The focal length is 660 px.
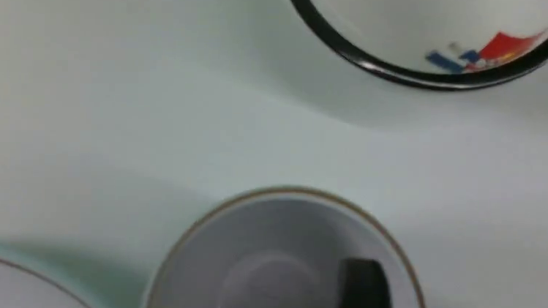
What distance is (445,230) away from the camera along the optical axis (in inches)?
10.00

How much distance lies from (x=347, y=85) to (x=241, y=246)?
7.6 cm

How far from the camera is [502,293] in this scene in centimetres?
25.1

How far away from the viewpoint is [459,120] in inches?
10.31

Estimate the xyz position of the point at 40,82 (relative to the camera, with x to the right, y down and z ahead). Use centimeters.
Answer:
(-8.9, -2.8, 25.8)

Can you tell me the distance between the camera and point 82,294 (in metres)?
0.235

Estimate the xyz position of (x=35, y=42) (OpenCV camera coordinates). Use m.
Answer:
(-0.093, -0.043, 0.260)

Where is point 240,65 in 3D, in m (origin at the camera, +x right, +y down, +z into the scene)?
(-0.013, -0.035, 0.262)

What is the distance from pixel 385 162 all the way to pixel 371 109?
22 millimetres

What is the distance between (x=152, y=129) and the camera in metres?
0.256

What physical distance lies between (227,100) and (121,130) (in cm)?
4.2

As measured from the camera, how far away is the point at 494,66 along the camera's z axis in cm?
21.0

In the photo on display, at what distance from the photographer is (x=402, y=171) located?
0.843 feet

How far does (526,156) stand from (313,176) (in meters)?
0.085

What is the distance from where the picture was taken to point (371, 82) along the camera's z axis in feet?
0.862

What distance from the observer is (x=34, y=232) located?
0.245m

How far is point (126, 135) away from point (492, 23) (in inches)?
5.63

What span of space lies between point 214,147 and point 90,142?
0.154 feet
